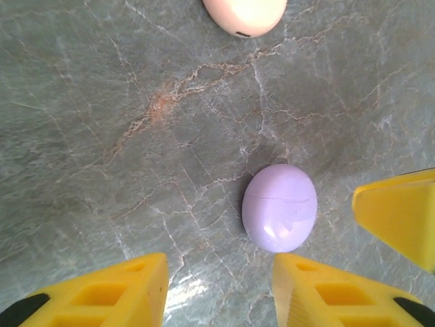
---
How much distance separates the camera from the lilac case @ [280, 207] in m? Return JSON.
{"result_m": 0.146}
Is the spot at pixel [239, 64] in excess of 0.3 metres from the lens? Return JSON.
{"result": false}
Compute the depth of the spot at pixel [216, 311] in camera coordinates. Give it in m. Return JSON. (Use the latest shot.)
{"result_m": 0.151}
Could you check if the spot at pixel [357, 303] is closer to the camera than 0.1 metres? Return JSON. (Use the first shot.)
{"result": true}
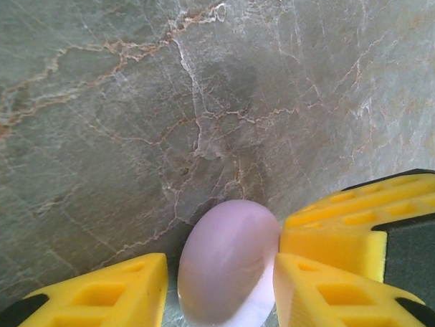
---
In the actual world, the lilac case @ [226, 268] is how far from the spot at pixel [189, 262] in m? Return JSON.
{"result_m": 0.012}
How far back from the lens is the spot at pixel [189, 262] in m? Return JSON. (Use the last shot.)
{"result_m": 0.088}
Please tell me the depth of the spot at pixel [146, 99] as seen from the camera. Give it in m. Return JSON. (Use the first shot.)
{"result_m": 0.124}
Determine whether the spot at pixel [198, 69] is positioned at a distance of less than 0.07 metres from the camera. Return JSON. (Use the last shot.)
{"result": false}
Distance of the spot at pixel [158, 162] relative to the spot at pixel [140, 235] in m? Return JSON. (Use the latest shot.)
{"result_m": 0.024}
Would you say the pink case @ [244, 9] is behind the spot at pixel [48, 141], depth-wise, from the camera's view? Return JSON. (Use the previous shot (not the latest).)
{"result": true}
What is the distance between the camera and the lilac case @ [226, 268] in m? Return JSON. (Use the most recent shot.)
{"result_m": 0.088}
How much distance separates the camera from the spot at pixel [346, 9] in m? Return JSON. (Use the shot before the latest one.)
{"result_m": 0.206}
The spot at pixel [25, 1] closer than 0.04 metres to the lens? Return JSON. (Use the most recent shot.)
{"result": false}
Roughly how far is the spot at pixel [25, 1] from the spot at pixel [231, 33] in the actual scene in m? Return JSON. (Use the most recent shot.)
{"result_m": 0.067}
